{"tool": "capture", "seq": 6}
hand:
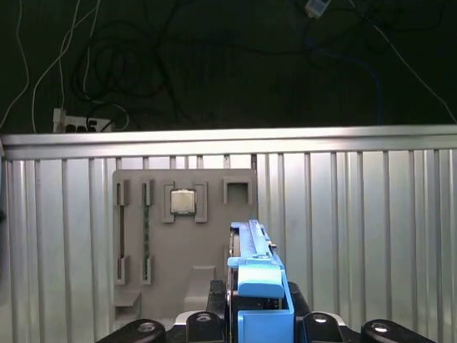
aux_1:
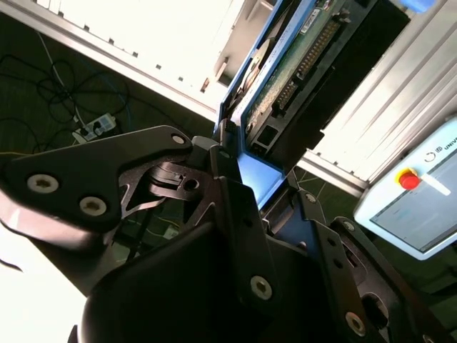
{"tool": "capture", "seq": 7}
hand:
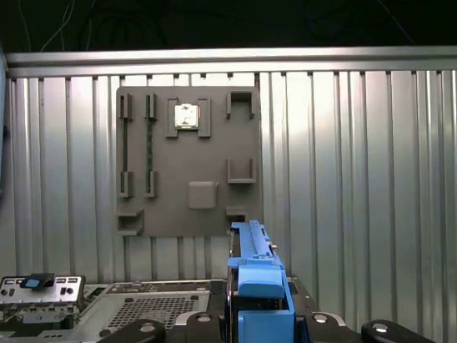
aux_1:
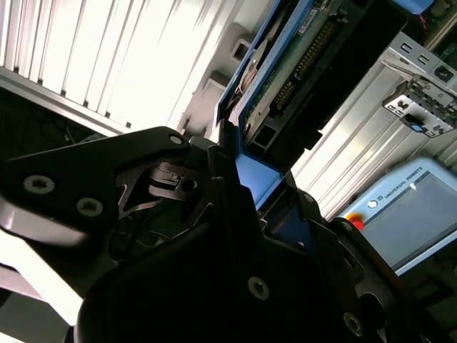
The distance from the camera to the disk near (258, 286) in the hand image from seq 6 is 12.8cm.
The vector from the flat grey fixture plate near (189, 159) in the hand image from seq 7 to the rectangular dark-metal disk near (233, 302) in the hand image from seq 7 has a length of 36.2cm.
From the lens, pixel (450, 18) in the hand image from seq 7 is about 133.4cm away.
